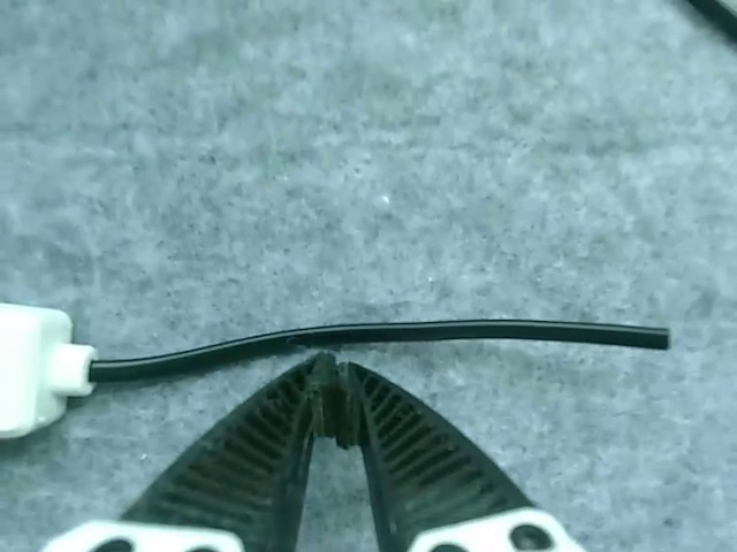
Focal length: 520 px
Q: Looking at this photo, what's the depth of the point at (141,430)? (Unit: cm) Answer in JSON.
A: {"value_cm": 13}
Q: What's the distance from my viewpoint to the point at (10,292)? (Unit: cm) Answer in JSON.
A: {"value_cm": 13}
Q: What depth does the camera see the point at (707,73) at? (Unit: cm) Answer in JSON.
A: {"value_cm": 14}
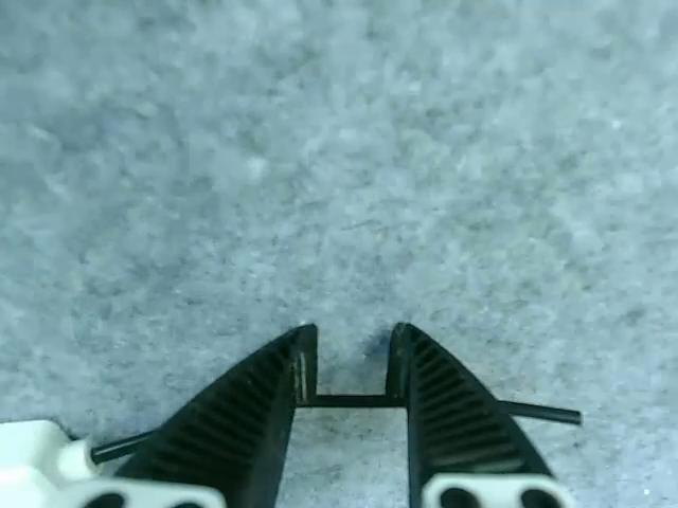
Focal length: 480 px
Q: Looking at this photo, what's the depth of the point at (535,153)? (Unit: cm) Answer in JSON.
A: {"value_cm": 10}
Q: What's the distance from my viewpoint to the point at (313,339)? (Unit: cm) Answer in JSON.
A: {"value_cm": 12}
Q: What depth does the camera see the point at (281,56) at? (Unit: cm) Answer in JSON.
A: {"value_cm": 9}
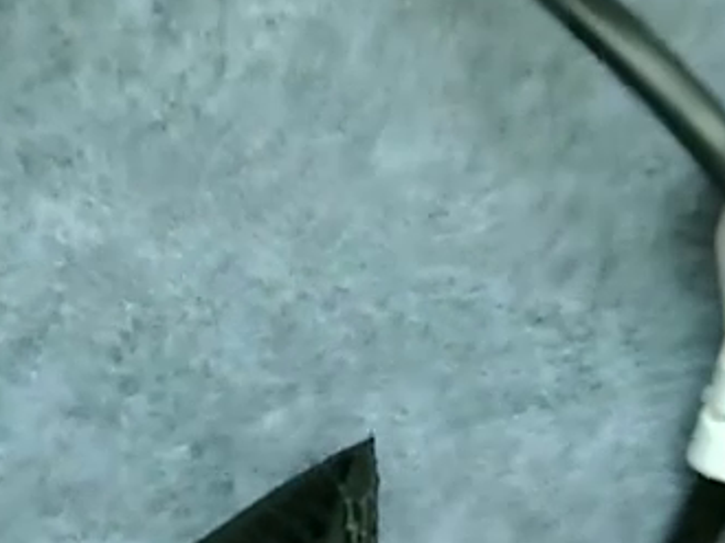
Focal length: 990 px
Q: Looking at this photo, what's the depth of the point at (710,359)? (Unit: cm) Answer in JSON.
A: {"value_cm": 11}
Q: What's the distance from my viewpoint to the point at (244,377)? (Unit: cm) Answer in JSON.
A: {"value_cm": 12}
Q: What depth does the camera see the point at (45,161) at? (Unit: cm) Answer in JSON.
A: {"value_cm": 11}
